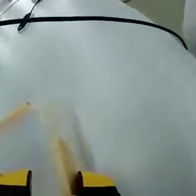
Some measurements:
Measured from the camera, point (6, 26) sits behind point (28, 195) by 599 millimeters.
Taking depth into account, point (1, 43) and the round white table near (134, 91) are 626 millimeters apart.
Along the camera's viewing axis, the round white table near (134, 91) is 197 millimeters out.
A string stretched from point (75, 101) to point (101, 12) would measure 231 millimeters.
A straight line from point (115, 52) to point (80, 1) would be 273 millimeters long.
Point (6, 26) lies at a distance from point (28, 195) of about 903 millimeters.
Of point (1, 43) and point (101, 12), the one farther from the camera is point (1, 43).
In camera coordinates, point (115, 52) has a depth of 241 millimeters.
